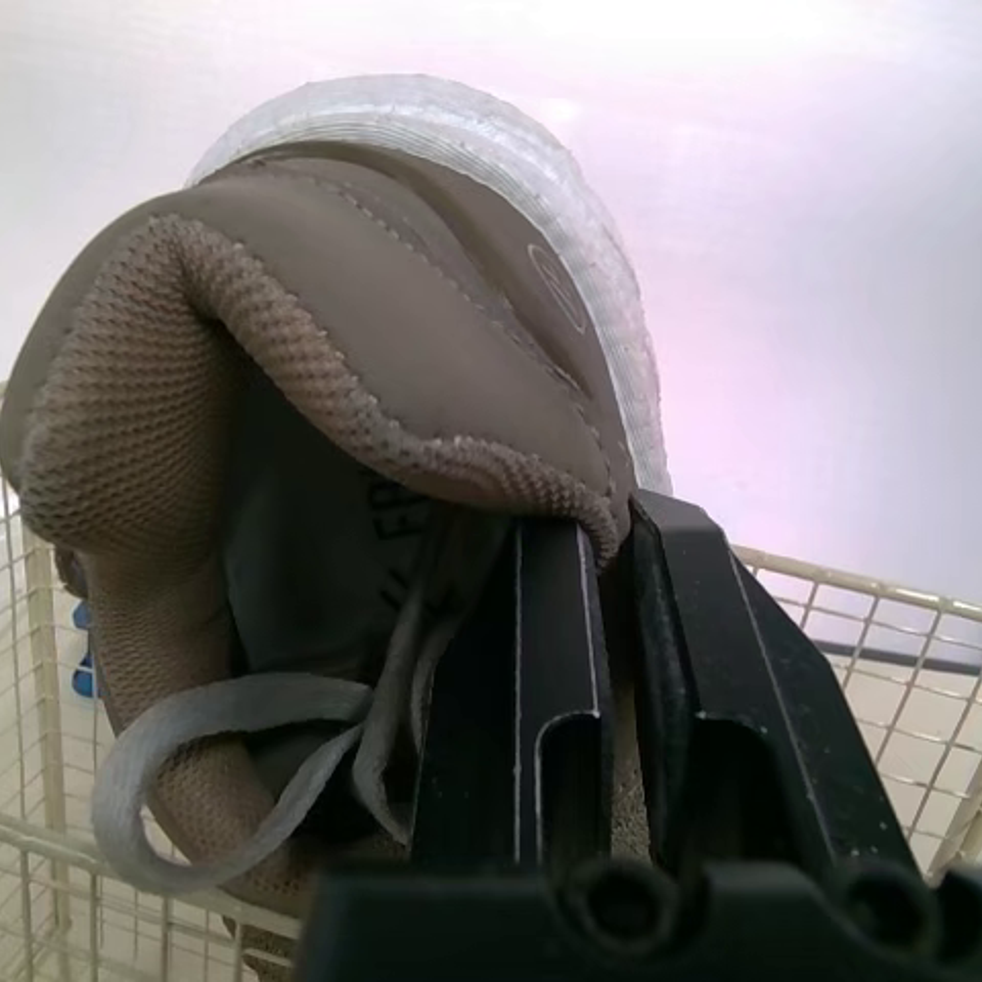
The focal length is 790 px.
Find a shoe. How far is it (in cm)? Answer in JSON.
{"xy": [354, 348], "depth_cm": 6.6}
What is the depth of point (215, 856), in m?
0.091
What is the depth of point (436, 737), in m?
0.062
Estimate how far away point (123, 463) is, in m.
0.073
